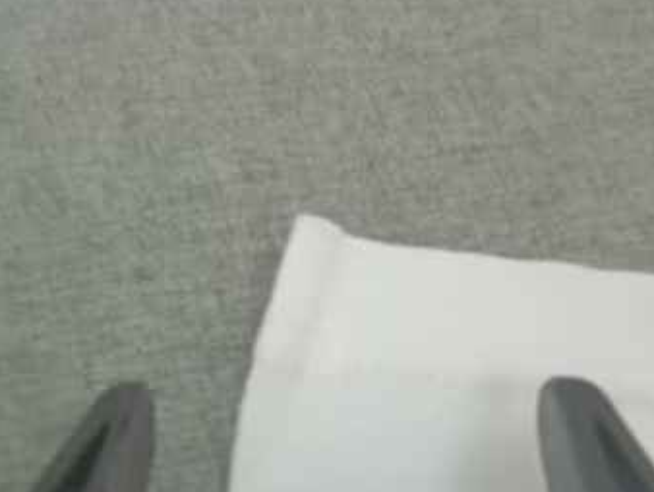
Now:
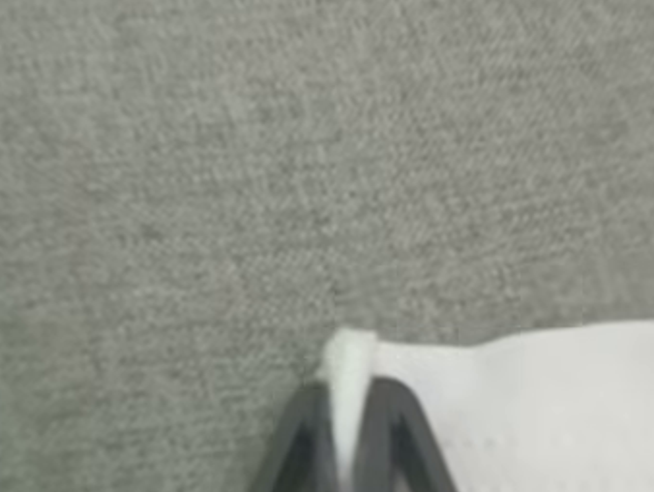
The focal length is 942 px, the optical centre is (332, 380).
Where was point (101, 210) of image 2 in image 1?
[103, 264]
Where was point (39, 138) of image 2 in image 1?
[52, 205]
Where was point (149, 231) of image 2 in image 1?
[143, 282]
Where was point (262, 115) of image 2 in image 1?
[243, 187]
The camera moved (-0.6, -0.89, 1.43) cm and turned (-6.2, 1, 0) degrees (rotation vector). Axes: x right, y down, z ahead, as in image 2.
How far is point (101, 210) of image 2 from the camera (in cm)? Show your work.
Same point in image 1: (103, 264)
Lens distortion: small
With the camera's turn undone = (103, 264) rotated by (6.2, -1, 0) degrees = (81, 158)
Disparity in y = 158 - 210 = -52 px
Pixels from centre = 158 - 380 = -222 px
Depth = (focal length * move down - pixels from centre * move ahead) / disparity = (942 * (-0.89) - (-222) * 1.43) / (-52) = (-838.38 - (-317.46)) / (-52) = -520.92 / (-52) = 10.0 cm
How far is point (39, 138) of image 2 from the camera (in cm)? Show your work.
Same point in image 1: (52, 205)
Lens distortion: small
With the camera's turn undone = (52, 205) rotated by (6.2, -1, 0) degrees = (26, 96)
Disparity in y = 96 - 138 = -42 px
Pixels from centre = 96 - 380 = -284 px
Depth = (focal length * move down - pixels from centre * move ahead) / disparity = (942 * (-0.89) - (-284) * 1.43) / (-42) = (-838.38 - (-406.12)) / (-42) = -432.26 / (-42) = 10.3 cm
